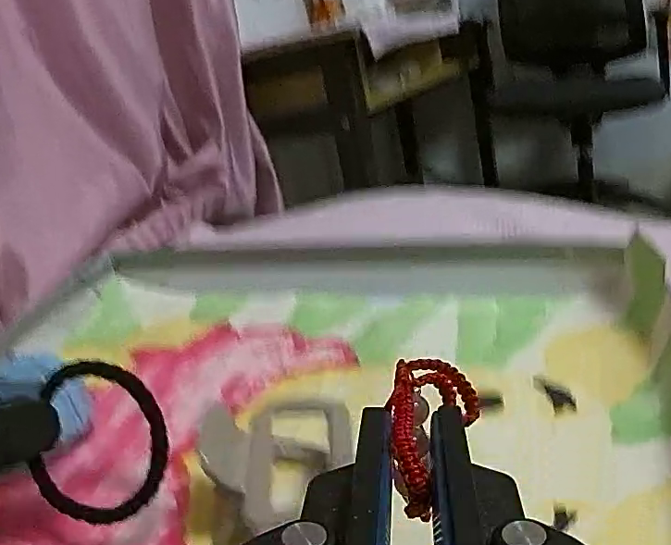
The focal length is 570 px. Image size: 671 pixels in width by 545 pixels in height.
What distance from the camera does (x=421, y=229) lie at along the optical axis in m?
0.43

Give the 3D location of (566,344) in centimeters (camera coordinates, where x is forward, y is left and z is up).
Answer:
(25.9, -11.2, -3.5)

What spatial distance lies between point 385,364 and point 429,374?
13.7 centimetres

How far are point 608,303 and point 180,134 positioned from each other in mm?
800

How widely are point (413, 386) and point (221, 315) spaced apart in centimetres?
23.0

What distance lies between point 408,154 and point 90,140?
1439mm

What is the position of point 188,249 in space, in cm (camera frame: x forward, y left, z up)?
(37.3, 9.9, 1.5)

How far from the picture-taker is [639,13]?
1410mm

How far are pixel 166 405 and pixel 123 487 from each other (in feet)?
0.18

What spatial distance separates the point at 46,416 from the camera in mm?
169

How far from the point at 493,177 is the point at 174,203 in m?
1.38

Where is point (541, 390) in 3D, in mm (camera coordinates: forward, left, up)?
(234, -90, -52)

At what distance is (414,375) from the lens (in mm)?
136

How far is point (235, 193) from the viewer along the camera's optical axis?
3.222 ft

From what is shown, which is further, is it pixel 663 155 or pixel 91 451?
pixel 663 155

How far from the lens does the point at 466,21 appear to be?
1466 millimetres

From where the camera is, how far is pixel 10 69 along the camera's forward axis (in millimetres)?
668

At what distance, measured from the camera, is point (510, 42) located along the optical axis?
1613 millimetres

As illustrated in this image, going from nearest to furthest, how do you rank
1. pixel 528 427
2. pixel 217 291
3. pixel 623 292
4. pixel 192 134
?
1. pixel 528 427
2. pixel 623 292
3. pixel 217 291
4. pixel 192 134

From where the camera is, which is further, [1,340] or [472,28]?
[472,28]

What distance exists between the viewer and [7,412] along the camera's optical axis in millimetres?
155

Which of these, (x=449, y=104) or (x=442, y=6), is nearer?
(x=442, y=6)

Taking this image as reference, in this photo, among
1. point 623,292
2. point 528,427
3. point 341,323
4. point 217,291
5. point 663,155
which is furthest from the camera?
point 663,155
